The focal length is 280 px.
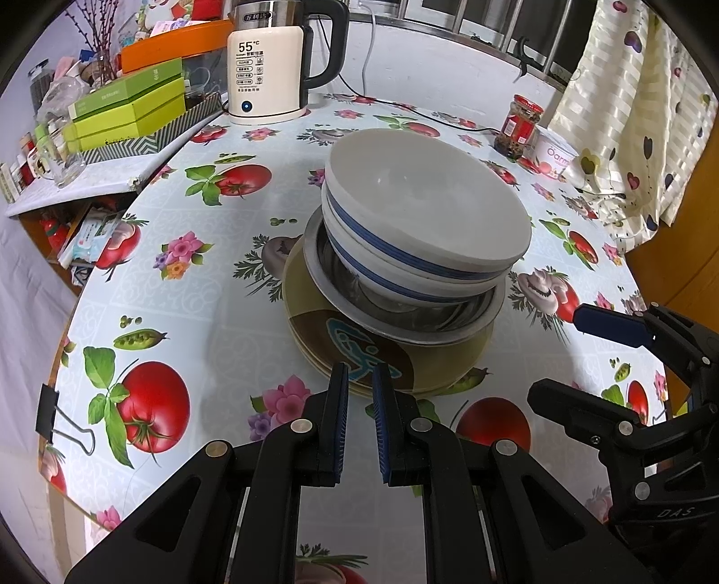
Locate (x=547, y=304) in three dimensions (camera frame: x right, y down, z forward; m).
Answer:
(0.197, 0.002, 0.240)

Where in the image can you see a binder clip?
(50, 413)

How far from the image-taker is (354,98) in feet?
1.628

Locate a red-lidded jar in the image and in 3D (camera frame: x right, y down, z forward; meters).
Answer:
[519, 126], at (0.310, -0.336, 0.383)

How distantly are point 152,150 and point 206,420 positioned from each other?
435 mm

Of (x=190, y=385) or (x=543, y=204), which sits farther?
(x=543, y=204)

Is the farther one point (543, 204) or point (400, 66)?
point (400, 66)

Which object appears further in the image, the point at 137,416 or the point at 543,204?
the point at 543,204

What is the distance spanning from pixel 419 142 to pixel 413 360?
0.135 metres

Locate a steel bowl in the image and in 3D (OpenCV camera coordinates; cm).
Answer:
(405,324), at (2.5, 1.1, 14.2)

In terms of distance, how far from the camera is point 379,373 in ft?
0.356

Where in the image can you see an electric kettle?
[270,63]

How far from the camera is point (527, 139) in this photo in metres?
0.406

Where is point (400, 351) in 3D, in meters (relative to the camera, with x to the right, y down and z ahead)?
(0.026, 0.029, 0.163)

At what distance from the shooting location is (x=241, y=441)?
0.477 feet

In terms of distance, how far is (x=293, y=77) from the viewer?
32.9 cm

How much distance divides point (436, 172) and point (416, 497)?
0.202 meters

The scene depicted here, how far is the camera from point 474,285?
0.363 feet

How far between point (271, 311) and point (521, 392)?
206mm

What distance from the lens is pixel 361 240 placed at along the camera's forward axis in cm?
10.5

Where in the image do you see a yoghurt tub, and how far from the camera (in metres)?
(555,155), 0.404 metres

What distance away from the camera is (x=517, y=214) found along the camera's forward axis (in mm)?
127
